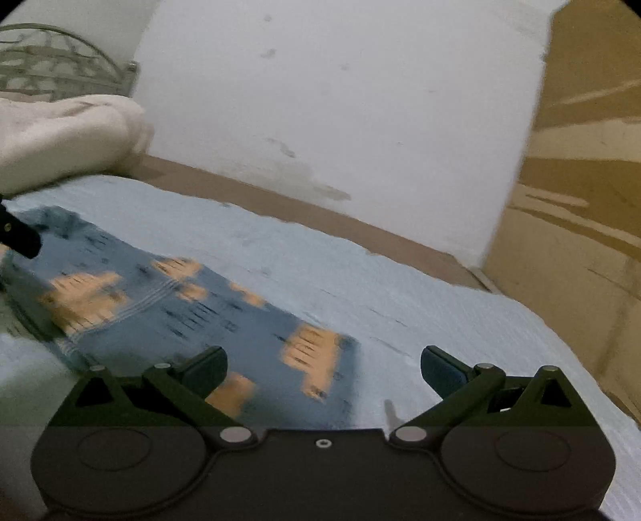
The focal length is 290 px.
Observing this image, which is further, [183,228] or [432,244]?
[432,244]

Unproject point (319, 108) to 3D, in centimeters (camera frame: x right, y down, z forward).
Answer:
(-2.3, -81.1, 129.7)

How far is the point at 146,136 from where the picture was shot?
813mm

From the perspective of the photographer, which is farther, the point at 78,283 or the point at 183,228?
the point at 183,228

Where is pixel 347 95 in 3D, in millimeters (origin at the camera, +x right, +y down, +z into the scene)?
(112, -864, 1257)

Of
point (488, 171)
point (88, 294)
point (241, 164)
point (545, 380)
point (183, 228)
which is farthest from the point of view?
point (241, 164)

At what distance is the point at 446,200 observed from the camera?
1346 mm

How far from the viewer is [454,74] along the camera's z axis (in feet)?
3.716

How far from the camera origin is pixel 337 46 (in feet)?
3.842

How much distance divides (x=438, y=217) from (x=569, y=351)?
1.027m

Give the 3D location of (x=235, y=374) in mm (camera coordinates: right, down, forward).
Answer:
(-63, 70, 199)

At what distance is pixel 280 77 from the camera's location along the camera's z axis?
1.263 meters

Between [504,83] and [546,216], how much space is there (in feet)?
2.536

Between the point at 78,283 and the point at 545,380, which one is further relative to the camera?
the point at 78,283

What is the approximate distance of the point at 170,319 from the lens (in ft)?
0.725

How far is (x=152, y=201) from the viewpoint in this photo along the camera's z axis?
535 millimetres

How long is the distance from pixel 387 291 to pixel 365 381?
9.32 inches

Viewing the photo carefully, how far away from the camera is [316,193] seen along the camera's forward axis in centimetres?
143.5

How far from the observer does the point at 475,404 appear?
6.7 centimetres

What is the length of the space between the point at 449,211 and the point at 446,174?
18.5cm

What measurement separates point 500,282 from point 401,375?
3.701 feet

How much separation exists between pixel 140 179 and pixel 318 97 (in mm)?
904

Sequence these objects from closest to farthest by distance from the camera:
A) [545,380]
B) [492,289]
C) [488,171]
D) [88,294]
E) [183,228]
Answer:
[545,380] → [88,294] → [183,228] → [492,289] → [488,171]
